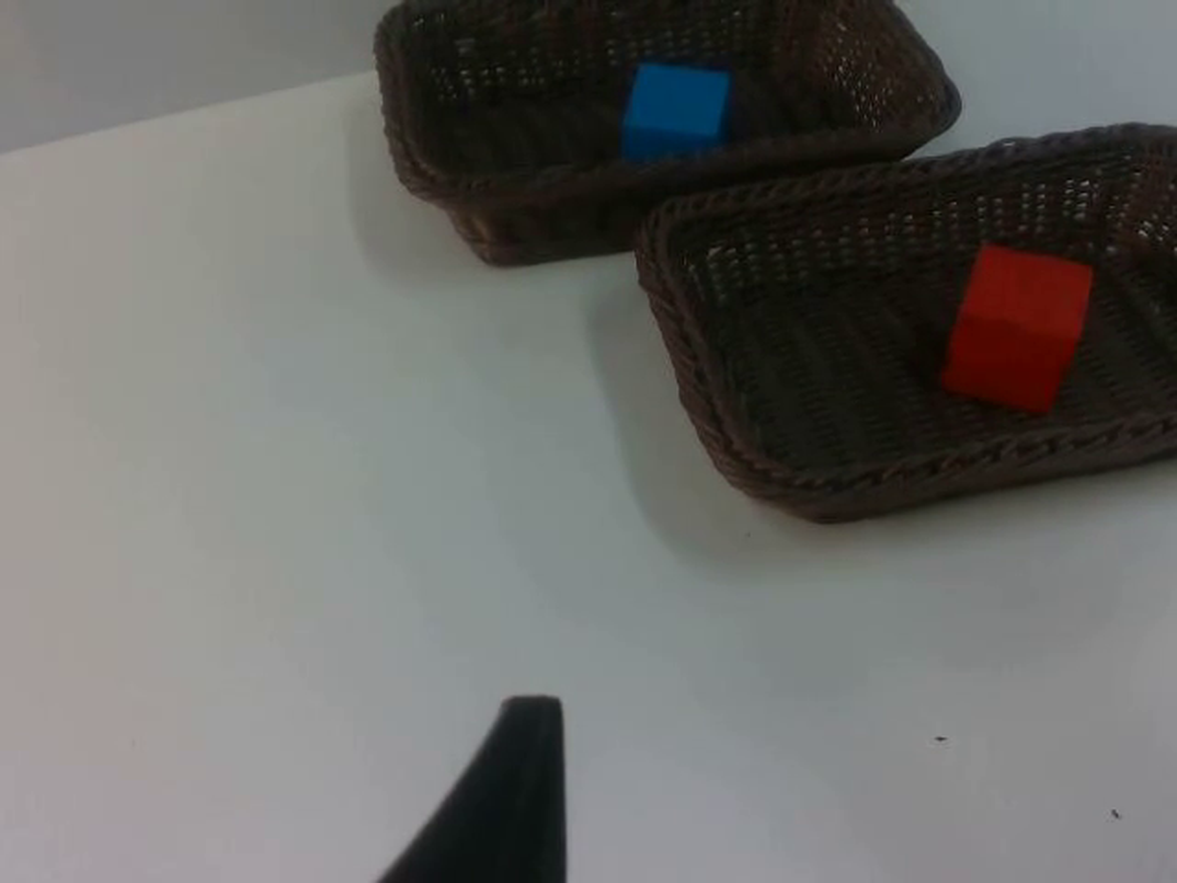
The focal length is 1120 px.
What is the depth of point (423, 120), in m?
0.60
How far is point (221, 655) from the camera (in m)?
0.45
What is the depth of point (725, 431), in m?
0.44
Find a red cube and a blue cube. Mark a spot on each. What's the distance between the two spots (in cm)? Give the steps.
Red cube: pixel (1023, 311), depth ~ 48.4 cm
Blue cube: pixel (675, 102), depth ~ 58.5 cm
Gap across the image ~ 18.6 cm
Depth gap = 58.5 - 48.4 = 10.1 cm
Total distance = sqrt(gap across the image**2 + depth gap**2) = sqrt(18.6**2 + 10.1**2) = 21.2 cm
